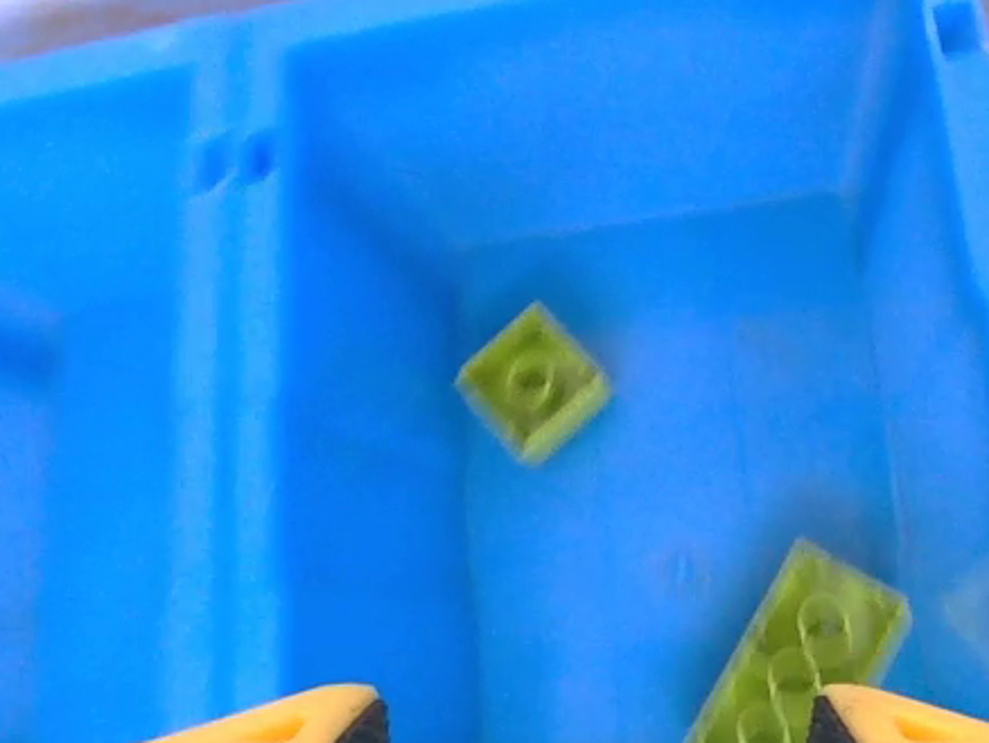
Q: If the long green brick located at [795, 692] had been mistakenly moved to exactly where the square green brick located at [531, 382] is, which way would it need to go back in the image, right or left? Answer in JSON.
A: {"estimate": "right"}
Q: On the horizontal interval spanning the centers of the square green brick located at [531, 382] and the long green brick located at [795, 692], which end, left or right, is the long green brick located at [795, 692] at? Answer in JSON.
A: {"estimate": "right"}
